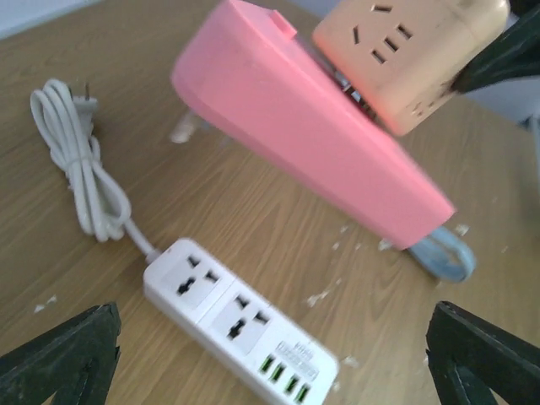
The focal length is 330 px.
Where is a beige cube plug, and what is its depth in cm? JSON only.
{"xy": [400, 51], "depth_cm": 13.2}
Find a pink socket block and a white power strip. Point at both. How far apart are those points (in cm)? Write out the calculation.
Pink socket block: at (245, 75), depth ≈ 9.4 cm
White power strip: at (285, 366), depth ≈ 23.4 cm
Difference across the image ≈ 15.3 cm
Depth difference = 23.4 - 9.4 = 14.0 cm
Distance = sqrt(difference across the image^2 + depth difference^2) = sqrt(15.3^2 + 14.0^2) = 20.7 cm
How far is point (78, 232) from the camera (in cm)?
27.7
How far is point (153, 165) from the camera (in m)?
0.336
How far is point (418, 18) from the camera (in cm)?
12.8
